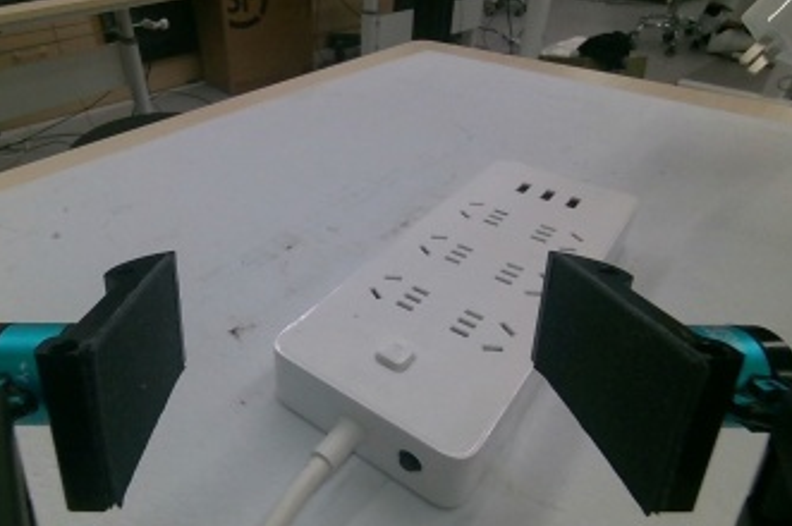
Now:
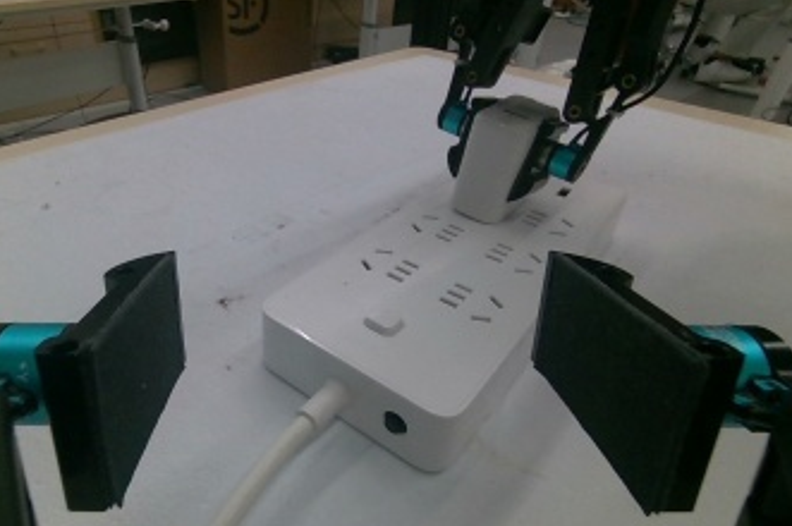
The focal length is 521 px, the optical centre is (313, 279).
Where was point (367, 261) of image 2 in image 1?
[376, 289]
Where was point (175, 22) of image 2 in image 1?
[175, 20]
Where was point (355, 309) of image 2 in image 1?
[365, 343]
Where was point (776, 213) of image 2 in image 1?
out of view
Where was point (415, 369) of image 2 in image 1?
[427, 407]
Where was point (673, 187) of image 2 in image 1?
[685, 186]
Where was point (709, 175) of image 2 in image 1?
[722, 171]
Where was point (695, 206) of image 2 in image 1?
[708, 206]
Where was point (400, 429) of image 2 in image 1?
[415, 467]
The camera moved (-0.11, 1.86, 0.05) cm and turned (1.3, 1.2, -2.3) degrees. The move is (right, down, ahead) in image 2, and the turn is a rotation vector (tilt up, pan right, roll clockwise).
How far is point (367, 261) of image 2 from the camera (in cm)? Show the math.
Same point in image 1: (376, 289)
Lens distortion: small
Without the rotation = (376, 289) rotated by (-1.3, -1.2, 2.3) degrees = (364, 303)
Parallax in y = 303 − 261 = 42 px
Pixels from centre = 303 − 279 = 24 px
Depth = (focal length × move down − pixels from centre × move ahead) ÷ parallax = (521 × 1.86 − 24 × 0.05) ÷ 42 = (969.06 − 1.2) ÷ 42 = 967.86 ÷ 42 = 23.0 cm
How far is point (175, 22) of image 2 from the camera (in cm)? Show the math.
Same point in image 1: (175, 20)
Lens distortion: small
Without the rotation = (175, 20) rotated by (-1.3, -1.2, 2.3) degrees = (175, 28)
Parallax in y = 28 − 22 = 6 px, too small to triangulate
Depth ≈ 251.2 cm
